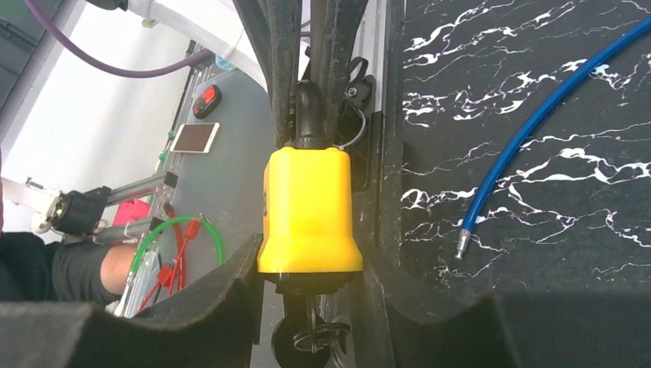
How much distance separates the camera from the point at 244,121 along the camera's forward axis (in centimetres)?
76.5

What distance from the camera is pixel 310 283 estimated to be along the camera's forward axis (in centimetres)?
11.1

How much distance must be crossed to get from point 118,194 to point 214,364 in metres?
1.005

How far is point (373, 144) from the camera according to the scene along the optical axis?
0.540 m

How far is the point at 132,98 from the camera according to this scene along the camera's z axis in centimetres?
232.8

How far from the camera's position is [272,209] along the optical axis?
11.6cm

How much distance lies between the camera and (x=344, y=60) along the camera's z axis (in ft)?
0.392

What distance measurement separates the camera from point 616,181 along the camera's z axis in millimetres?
349

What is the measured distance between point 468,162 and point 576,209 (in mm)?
120

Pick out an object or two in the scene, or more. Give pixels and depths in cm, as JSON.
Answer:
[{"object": "key", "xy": [309, 340], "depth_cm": 12.4}]

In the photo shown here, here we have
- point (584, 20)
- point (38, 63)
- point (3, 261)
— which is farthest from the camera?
point (38, 63)

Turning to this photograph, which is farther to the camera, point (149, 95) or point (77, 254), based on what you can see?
point (149, 95)

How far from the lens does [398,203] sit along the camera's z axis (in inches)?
18.76

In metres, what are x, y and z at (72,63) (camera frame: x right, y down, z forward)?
(-1.425, -0.678, 2.071)

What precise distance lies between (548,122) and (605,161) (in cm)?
7.0

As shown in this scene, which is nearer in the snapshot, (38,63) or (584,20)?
(584,20)

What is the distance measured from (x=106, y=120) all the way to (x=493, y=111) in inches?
90.81

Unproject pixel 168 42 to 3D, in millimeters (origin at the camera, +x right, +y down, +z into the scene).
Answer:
(-1067, -962, 2525)
